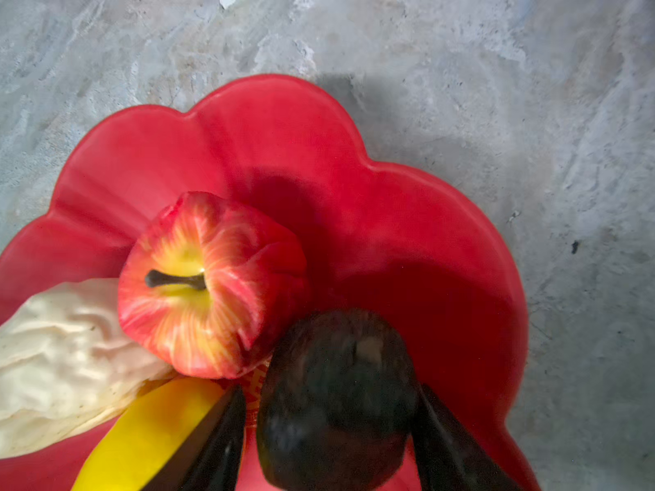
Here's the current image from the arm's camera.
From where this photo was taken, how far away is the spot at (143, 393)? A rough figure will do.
12cm.

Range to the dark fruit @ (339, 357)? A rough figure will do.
8cm.

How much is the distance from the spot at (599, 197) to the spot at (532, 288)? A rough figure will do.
5cm.

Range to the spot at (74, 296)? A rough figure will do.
12cm.

